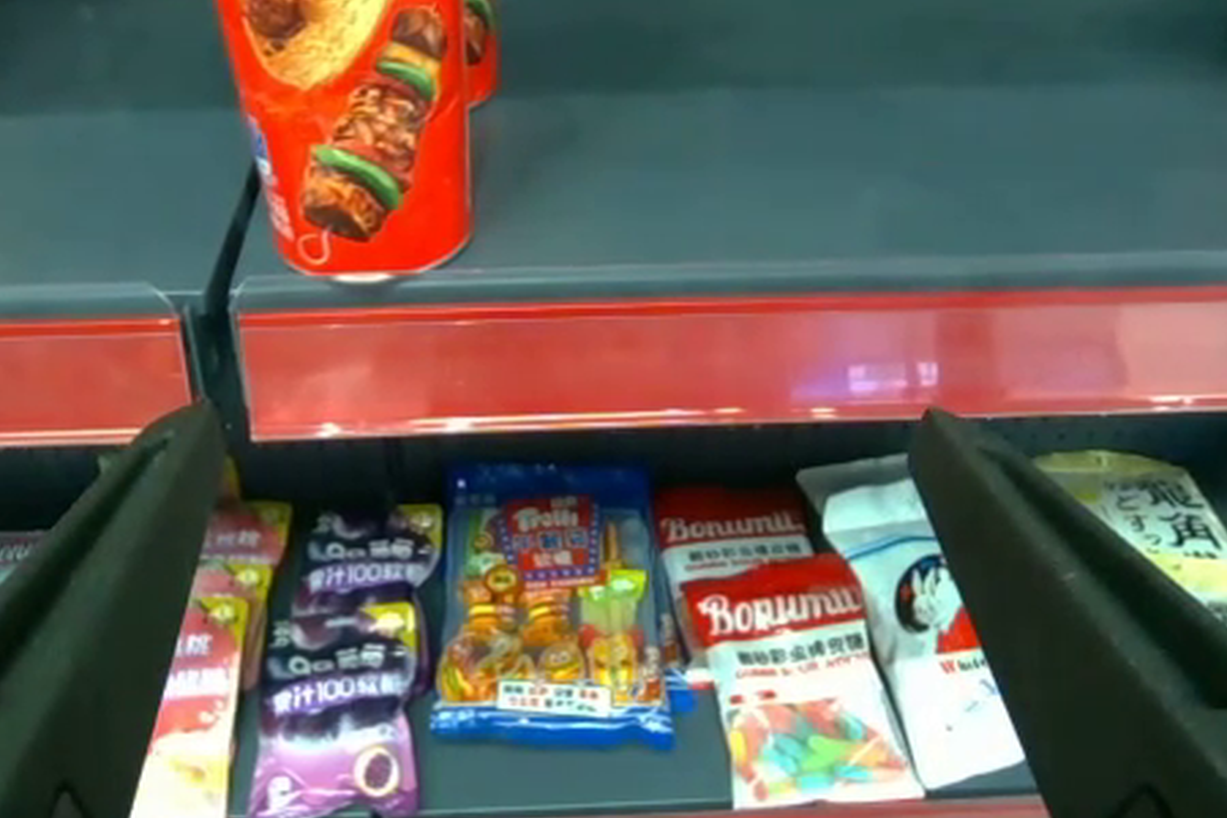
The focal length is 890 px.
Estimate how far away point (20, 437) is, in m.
0.281
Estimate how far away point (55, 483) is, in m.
0.747
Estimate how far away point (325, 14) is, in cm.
21.8
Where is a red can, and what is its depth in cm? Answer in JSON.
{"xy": [347, 36], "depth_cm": 22.2}
